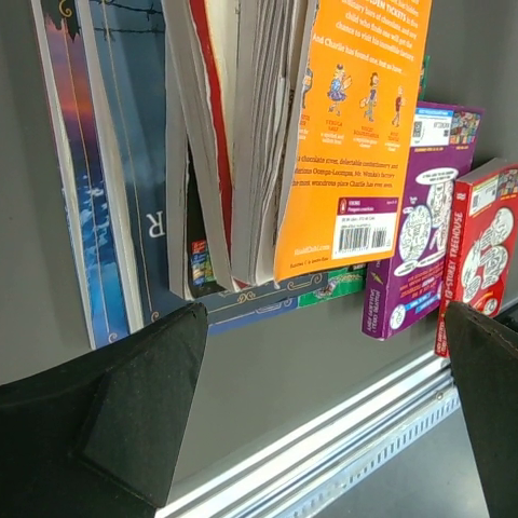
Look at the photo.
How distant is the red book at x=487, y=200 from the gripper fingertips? approx. 33.2cm
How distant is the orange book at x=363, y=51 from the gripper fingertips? approx. 15.0cm
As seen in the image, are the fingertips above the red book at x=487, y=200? no
